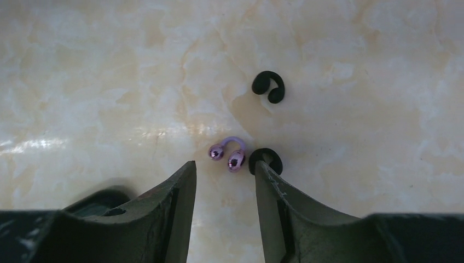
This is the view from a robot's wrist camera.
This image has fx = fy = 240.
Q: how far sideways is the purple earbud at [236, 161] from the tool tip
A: 0.7 cm to the right
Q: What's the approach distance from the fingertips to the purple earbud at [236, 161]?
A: 2.0 cm
